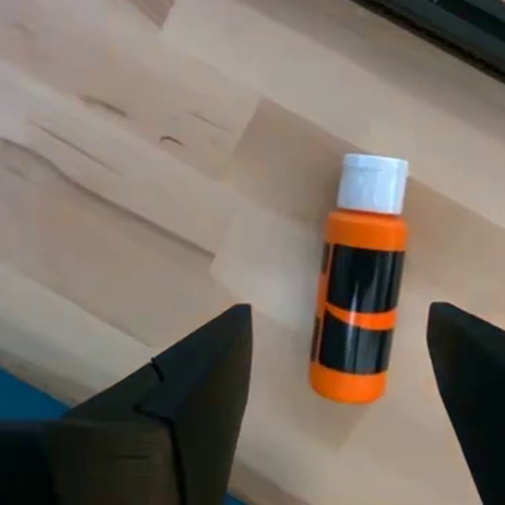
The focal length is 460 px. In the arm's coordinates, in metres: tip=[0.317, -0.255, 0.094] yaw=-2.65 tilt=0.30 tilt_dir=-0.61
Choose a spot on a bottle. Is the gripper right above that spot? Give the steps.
Bottle: at (364, 250)
Spot straight below the gripper: (359, 280)
Gap right in the picture ≈ 0.002 m
Gap up in the picture ≈ 0.012 m
Picture right, in the arm's axes = (cos(yaw), sin(yaw)) = (cos(-2.65), sin(-2.65)) = (-0.882, -0.472)
Picture up, in the arm's axes = (-sin(yaw), cos(yaw)) = (0.472, -0.882)
Move = gap right × picture right + gap up × picture up = 0.002 × (-0.882, -0.472) + 0.012 × (0.472, -0.882) = (0.004, -0.012) m
Goal = tip + move = (0.317, -0.255) + (0.004, -0.012) = (0.321, -0.267) m
Distance to move = √(0.004² + (-0.012)²) = 0.013 m
Lined up (within 0.02 m)? 0.013 < 0.02, so yes
